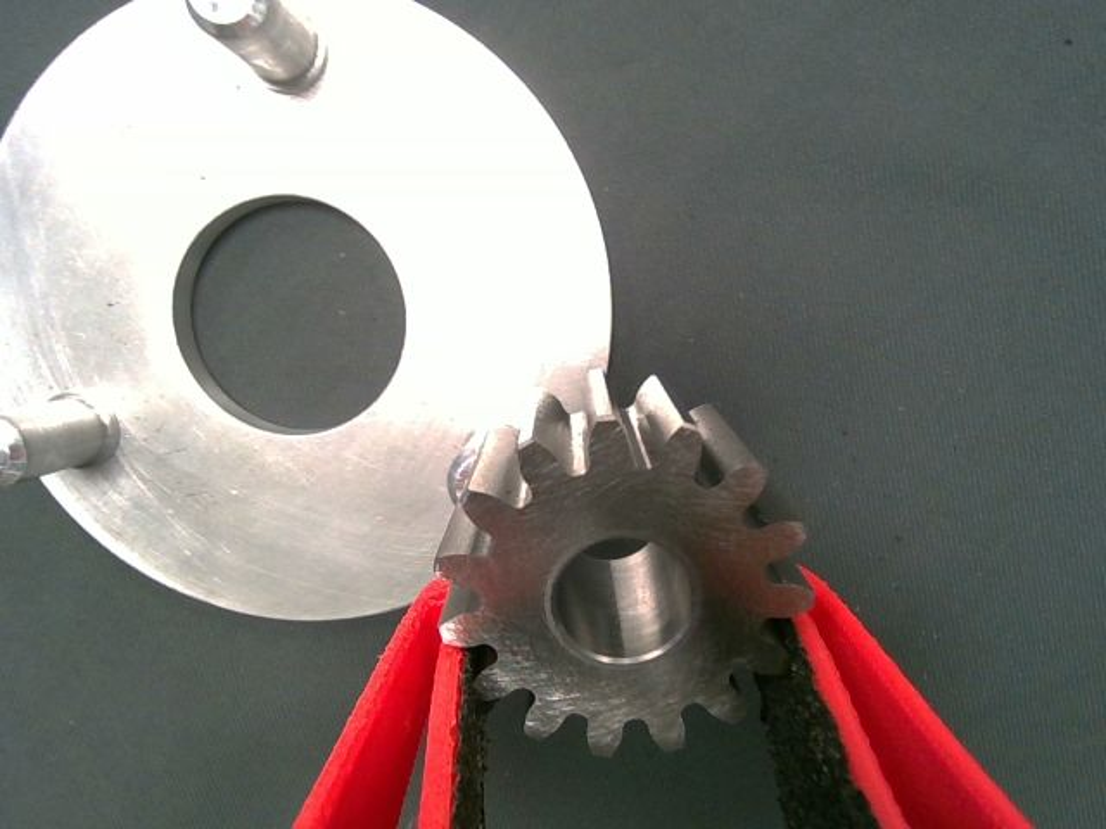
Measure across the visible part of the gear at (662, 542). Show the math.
Physical size ≈ 3.5 cm
Endpoints: (496, 652), (765, 476)
Apparent size = sqrt((765 - 496)^2 + (652 - 476)^2) = 321 px
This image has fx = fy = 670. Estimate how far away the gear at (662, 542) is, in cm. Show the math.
Depth = focal length * physical size / apparent size = 670 * 3.5 / 321 = 7.3 cm
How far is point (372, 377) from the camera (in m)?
0.147
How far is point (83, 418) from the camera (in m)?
0.137
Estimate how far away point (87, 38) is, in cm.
13.3
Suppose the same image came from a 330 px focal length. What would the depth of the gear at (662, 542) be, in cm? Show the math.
Depth = focal length * physical size / apparent size = 330 * 3.5 / 321 = 3.6 cm
